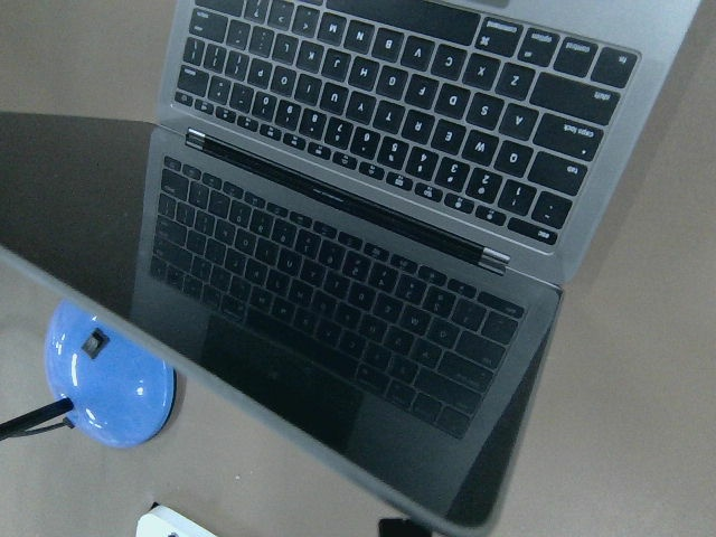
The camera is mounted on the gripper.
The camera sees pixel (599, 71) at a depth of 258 millimetres.
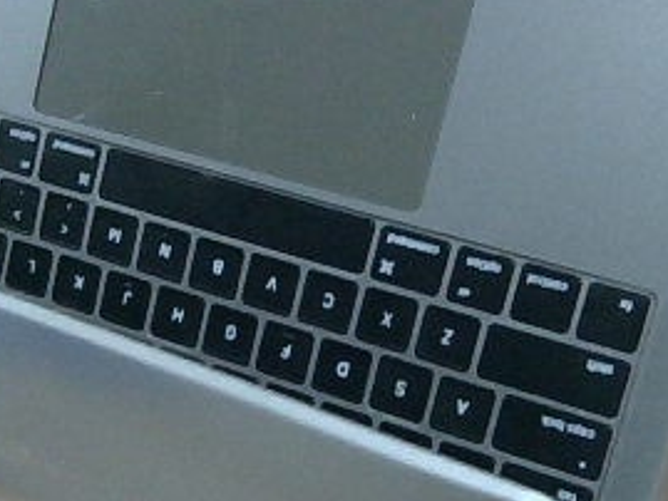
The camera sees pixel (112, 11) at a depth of 369 millimetres.
